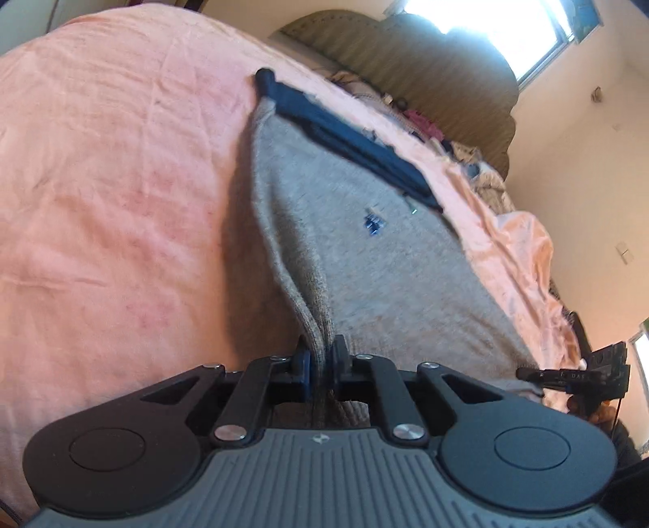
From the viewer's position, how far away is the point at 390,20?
1110 mm

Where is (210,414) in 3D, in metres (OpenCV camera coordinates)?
(-0.030, 0.040, 0.074)

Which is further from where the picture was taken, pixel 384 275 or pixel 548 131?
pixel 548 131

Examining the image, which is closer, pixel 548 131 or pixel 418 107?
pixel 418 107

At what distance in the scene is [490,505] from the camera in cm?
3.5

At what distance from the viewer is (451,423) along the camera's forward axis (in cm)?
6.3

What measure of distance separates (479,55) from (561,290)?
175.3cm

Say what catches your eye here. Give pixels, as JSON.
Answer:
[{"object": "smooth navy cloth band", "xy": [349, 141]}]

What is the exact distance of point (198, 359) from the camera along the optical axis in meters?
0.14

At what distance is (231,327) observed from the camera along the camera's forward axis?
6.60 inches

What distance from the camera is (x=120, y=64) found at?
23.5cm

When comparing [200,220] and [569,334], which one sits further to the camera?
[569,334]

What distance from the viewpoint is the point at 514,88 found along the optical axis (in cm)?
145.1

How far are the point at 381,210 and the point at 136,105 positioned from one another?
314mm

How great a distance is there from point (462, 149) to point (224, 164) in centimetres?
192.6

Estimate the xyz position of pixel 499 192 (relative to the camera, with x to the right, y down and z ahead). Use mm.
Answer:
(982, -429, 1416)

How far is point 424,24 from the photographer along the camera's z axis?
1129 mm

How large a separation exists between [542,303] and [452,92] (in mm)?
1442
